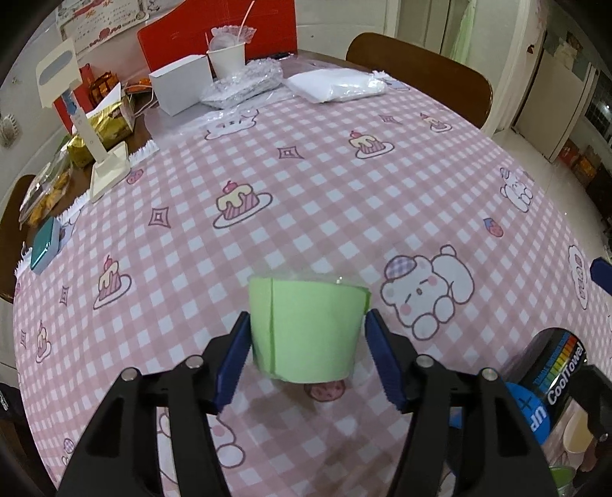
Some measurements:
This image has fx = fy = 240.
Input: To pick up the light green paper cup at pixel [305, 325], how wide is it across? Measure in mm. Reply in plain English.
Output: It measures about 49 mm.
